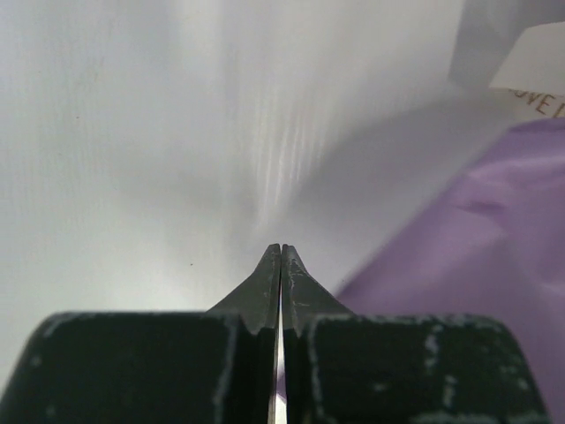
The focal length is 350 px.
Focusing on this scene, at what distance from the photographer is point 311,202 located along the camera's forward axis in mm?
181

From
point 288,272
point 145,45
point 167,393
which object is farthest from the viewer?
point 145,45

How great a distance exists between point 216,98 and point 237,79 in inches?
0.53

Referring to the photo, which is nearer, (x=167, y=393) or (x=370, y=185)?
(x=167, y=393)

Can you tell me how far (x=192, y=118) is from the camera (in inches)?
6.57

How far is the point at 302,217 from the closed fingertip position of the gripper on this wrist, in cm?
4.0

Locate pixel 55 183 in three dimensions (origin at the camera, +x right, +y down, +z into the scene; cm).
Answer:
(-11.9, -1.8, 17.4)

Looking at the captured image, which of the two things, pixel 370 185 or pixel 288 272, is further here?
pixel 370 185

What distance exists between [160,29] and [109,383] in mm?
167

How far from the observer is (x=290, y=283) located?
0.324 feet

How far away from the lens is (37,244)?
0.183m

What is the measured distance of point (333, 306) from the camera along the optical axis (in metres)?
0.083

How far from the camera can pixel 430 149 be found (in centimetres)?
17.5

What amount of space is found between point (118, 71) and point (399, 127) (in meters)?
0.140

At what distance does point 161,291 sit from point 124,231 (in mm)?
39

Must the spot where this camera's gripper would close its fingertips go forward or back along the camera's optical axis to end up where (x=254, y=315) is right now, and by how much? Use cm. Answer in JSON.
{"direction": "back", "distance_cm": 7.3}

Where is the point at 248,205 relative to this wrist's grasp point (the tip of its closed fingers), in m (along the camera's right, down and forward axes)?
(-0.017, -0.024, 0.031)

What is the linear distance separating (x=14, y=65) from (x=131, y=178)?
73 mm

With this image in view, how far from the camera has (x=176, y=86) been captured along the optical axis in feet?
0.531

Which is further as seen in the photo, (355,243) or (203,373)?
(355,243)

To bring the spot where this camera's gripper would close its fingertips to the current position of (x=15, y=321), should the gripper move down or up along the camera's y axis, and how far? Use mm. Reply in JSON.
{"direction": "down", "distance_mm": 43}

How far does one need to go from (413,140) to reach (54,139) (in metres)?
0.182

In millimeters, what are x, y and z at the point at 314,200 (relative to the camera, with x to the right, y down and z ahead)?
(17, -9, 181)

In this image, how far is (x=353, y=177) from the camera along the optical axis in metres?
0.178

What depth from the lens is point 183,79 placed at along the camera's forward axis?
0.161 metres

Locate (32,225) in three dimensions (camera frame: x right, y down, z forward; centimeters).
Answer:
(-13.5, 0.4, 18.0)

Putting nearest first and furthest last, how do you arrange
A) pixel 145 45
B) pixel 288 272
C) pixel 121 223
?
1. pixel 288 272
2. pixel 145 45
3. pixel 121 223
